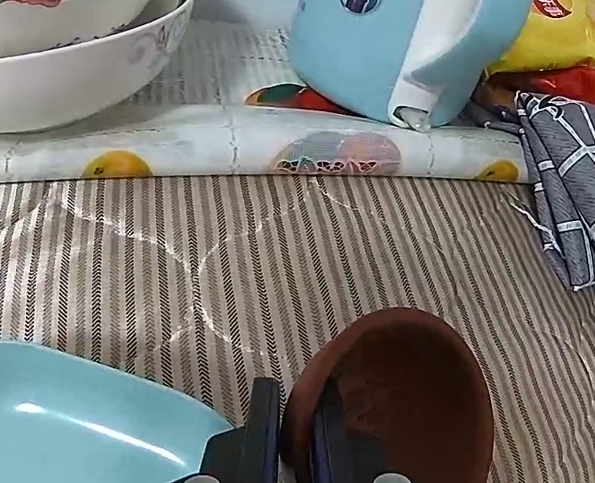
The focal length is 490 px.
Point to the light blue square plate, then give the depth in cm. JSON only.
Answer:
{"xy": [24, 470], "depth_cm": 14.2}

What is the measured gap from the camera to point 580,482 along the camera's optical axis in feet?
0.67

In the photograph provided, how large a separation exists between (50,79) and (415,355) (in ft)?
0.63

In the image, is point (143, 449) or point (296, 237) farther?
point (296, 237)

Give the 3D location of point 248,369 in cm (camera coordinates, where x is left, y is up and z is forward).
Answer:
(2.1, -5.6, 20.6)

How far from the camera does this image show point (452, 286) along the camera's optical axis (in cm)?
26.4

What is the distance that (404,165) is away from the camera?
11.39 inches

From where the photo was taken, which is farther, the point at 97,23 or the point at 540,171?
the point at 540,171

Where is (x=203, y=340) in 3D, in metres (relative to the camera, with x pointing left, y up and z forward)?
(0.042, -0.044, 0.209)

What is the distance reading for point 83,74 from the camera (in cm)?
20.3

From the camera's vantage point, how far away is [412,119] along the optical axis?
29.6 cm

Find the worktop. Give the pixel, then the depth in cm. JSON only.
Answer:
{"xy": [63, 274], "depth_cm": 21.0}

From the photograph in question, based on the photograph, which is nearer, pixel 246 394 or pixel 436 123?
pixel 246 394

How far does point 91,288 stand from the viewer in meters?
0.21

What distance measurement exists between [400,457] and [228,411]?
8.8 cm

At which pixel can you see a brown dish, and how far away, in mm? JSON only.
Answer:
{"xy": [401, 415], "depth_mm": 130}

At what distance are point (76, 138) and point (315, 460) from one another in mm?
215

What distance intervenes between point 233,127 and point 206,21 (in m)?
0.18

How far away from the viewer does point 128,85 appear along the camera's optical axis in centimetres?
23.3

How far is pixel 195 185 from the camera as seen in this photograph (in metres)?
0.26
